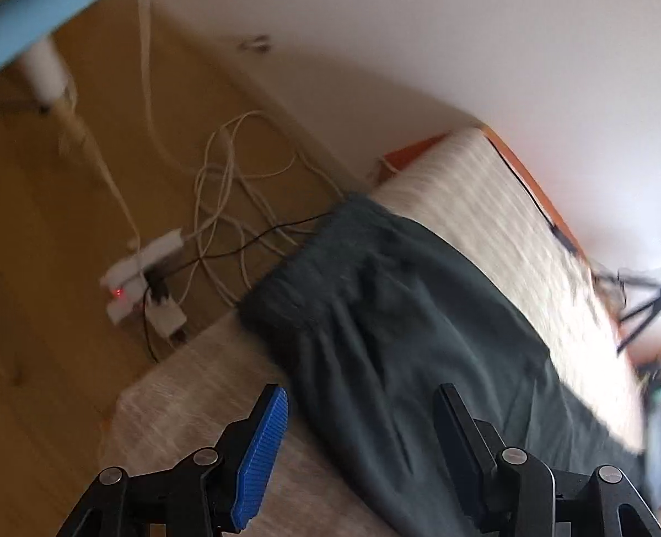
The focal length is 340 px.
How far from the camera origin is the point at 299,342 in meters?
0.134

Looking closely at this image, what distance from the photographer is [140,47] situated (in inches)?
25.37

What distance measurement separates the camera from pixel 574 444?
0.201 m

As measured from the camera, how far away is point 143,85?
60.7cm

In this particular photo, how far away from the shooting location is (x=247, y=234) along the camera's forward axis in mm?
589

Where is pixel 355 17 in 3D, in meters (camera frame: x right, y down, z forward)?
(0.030, -0.442, 0.475)

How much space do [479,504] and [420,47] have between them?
0.578 m

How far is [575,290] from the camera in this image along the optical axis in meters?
0.364

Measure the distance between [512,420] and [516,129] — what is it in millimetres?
449

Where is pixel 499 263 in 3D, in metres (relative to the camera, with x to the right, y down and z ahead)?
(0.146, -0.006, 0.270)

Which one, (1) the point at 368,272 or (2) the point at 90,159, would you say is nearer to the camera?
(1) the point at 368,272

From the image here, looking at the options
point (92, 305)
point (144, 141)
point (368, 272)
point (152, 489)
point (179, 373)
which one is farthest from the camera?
point (144, 141)

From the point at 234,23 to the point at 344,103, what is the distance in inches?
14.35

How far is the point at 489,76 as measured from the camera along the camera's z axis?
1.370 ft

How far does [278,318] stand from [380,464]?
75 mm

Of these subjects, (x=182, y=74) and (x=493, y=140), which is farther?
(x=182, y=74)

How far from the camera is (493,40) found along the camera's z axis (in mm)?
379

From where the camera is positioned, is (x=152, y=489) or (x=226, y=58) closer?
(x=152, y=489)

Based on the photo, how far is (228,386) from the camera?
126 millimetres

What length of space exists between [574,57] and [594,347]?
417mm

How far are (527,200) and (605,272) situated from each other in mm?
261

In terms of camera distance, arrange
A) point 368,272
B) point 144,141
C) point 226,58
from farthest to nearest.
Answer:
1. point 226,58
2. point 144,141
3. point 368,272

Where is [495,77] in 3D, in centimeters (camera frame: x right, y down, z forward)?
(24.0, -29.9, 41.4)
